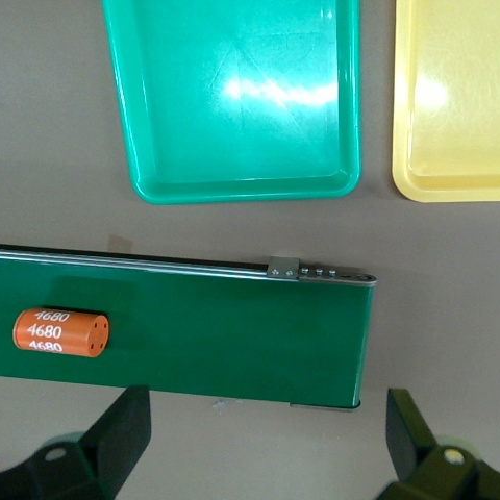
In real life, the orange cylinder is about four inches long.
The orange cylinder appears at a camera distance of seventeen inches.
